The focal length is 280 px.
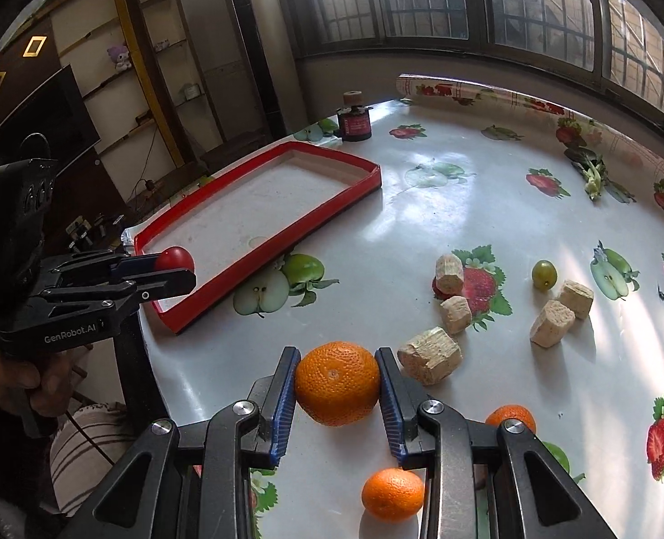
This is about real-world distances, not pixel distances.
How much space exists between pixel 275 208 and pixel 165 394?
0.825 feet

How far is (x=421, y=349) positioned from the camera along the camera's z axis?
0.527 ft

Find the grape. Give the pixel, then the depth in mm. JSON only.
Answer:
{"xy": [544, 274], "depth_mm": 190}

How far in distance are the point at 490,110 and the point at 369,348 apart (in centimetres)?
56.4

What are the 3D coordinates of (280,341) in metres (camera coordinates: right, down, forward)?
(-0.042, 0.058, 0.218)

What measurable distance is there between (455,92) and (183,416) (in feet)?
2.27

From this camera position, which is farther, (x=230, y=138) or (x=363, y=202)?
(x=230, y=138)

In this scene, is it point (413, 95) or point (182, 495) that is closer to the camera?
point (182, 495)

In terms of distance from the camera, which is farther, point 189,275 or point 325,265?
point 325,265

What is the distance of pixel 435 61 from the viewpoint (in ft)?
3.57

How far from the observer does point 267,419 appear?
0.238 feet

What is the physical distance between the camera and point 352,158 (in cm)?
35.6

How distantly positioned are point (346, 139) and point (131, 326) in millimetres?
452

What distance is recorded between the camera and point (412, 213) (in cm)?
29.8

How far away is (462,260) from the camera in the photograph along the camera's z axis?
0.790ft

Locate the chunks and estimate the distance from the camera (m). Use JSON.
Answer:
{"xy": [429, 354], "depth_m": 0.158}

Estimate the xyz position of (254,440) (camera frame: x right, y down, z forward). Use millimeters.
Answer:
(-22, 48, 66)

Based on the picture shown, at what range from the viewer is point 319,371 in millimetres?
102

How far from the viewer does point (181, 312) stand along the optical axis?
223 millimetres
